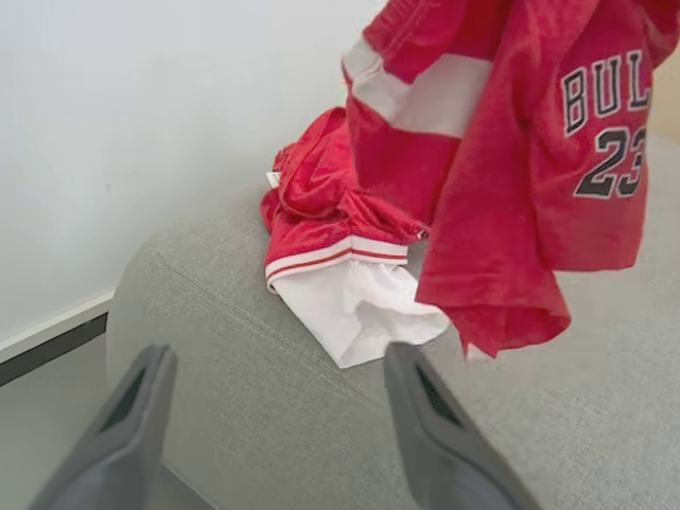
Check whether the camera can see a grey seat. Answer yes or no.
yes
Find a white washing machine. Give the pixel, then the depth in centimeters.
I don't see the white washing machine anywhere in the frame.
In this picture, how far from the camera is the spot at 110,47 in centimeters?
61.1 centimetres
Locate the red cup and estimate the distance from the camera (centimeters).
I can't answer that: there isn't a red cup in the photo.
clothing visible? Answer yes or no.
yes
Which is the more faraway one, the spot at 135,141 or the spot at 53,83?
the spot at 135,141
